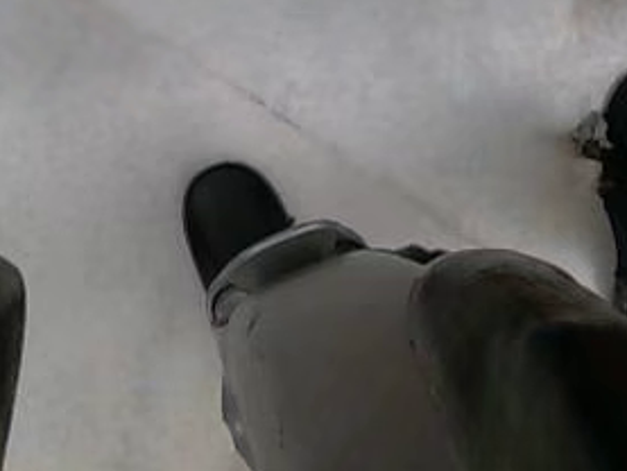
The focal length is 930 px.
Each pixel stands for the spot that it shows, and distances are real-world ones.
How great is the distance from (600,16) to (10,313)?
611mm

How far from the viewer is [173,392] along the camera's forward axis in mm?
630

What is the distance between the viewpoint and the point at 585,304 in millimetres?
86

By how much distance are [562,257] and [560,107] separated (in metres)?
0.100

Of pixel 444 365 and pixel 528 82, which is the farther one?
pixel 528 82

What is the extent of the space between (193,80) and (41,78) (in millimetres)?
101

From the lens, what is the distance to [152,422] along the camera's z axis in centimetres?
63.0

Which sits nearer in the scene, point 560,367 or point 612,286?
point 560,367

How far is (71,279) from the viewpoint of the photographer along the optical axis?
612 mm

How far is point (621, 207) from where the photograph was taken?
65.1 cm

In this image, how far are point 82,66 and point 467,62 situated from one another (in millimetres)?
254

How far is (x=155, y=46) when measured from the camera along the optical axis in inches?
23.73

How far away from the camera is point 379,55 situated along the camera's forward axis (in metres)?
0.625

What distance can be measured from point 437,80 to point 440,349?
552 mm

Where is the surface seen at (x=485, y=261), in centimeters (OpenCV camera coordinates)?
(1.8, 0.3, 10.2)

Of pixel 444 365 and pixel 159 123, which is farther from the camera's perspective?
pixel 159 123

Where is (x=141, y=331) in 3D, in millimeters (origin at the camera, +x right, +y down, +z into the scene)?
(-117, 66, 623)

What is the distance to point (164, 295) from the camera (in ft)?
2.042

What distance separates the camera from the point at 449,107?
636mm

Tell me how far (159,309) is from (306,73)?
0.610 feet

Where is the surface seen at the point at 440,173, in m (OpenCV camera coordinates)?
(0.083, -0.042, 0.640)
